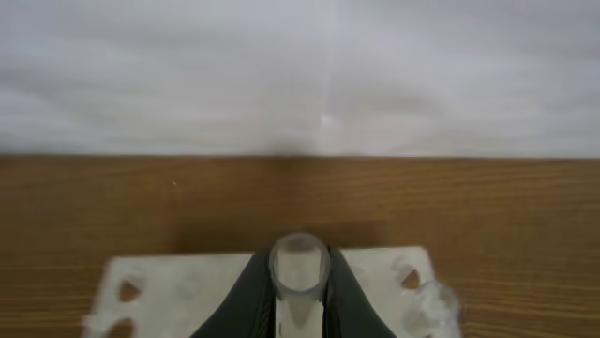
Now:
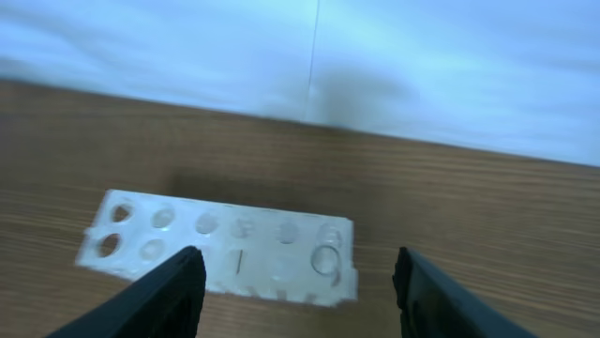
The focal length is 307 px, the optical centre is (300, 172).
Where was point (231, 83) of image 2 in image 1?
[233, 121]
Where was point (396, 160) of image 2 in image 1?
[421, 181]
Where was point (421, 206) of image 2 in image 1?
[463, 226]
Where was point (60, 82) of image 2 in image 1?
[29, 146]
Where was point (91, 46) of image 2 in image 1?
[69, 98]
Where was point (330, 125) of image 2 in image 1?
[344, 154]
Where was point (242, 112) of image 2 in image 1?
[245, 153]
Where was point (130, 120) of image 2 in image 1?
[117, 178]
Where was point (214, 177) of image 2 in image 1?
[226, 230]
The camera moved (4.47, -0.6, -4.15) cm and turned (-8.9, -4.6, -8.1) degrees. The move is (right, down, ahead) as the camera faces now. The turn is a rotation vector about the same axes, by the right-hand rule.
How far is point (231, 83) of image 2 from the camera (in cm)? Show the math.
In image 1: (233, 121)
Lens distortion: small
Corrected for the turn = (233, 121) rotated by (8.9, 4.6, 8.1) degrees = (268, 64)
Disparity in x = 268 - 231 = 37 px
Pixels from centre = 268 - 300 = -32 px
Depth = (focal length · move right - pixels from centre · move ahead) / disparity = (307 · 4.47 - (-32) · (-4.15)) / 37 = (1372.29 - 132.8) / 37 = 1239.49 / 37 = 33.5 cm
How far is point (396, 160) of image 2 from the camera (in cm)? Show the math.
In image 1: (421, 181)
Lens distortion: small
Corrected for the turn = (421, 181) rotated by (8.9, 4.6, 8.1) degrees = (452, 152)
Disparity in x = 452 - 396 = 56 px
Pixels from centre = 452 - 300 = 152 px
Depth = (focal length · move right - pixels from centre · move ahead) / disparity = (307 · 4.47 - 152 · (-4.15)) / 56 = (1372.29 - (-630.8)) / 56 = 2003.09 / 56 = 35.8 cm
